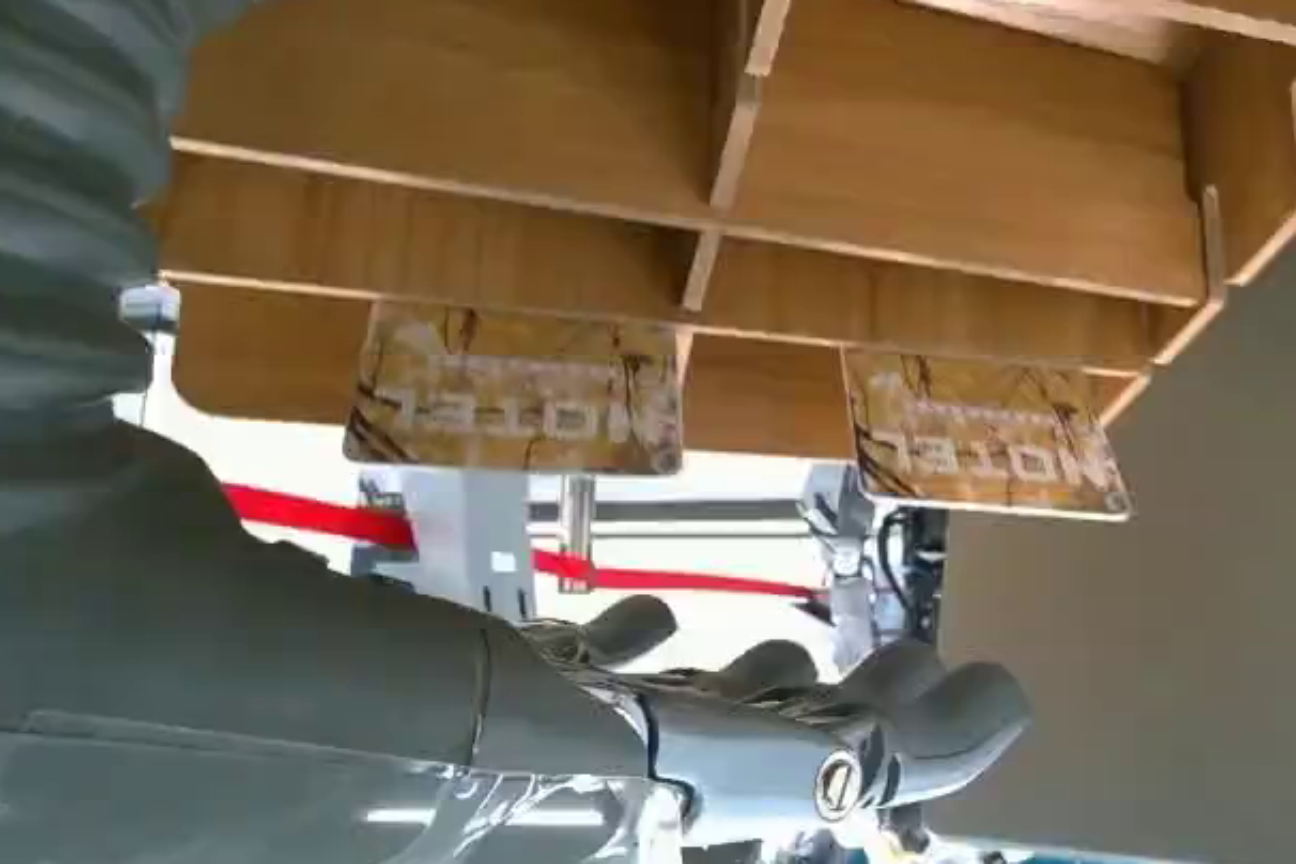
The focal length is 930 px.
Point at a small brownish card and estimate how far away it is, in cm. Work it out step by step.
Position in the image: (976, 433)
Opposite edges: (854, 424), (1108, 446)
Size in the image = sqrt((1108 - 854)^2 + (446 - 424)^2) = 255 px
Real size: about 5.4 cm
Depth = focal length * real size / size in the image = 930 * 5.4 / 255 = 19.7 cm
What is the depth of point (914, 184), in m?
0.179
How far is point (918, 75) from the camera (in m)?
0.186
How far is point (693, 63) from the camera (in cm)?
17.7
